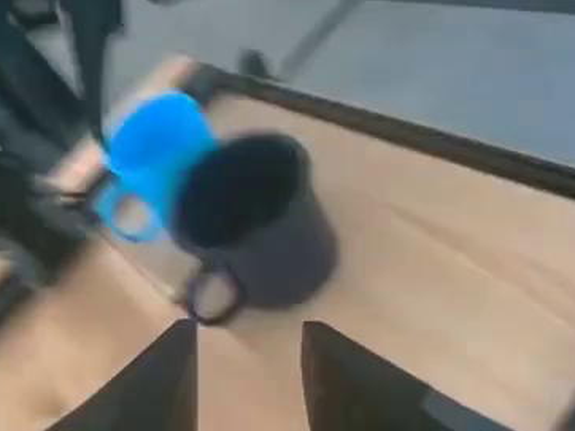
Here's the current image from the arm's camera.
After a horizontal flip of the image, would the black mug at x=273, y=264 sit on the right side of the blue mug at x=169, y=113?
no
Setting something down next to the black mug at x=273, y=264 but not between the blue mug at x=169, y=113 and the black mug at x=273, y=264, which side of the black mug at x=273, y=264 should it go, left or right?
right
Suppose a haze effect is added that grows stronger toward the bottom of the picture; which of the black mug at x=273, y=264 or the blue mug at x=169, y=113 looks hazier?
the black mug
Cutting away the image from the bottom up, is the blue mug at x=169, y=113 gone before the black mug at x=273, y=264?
no
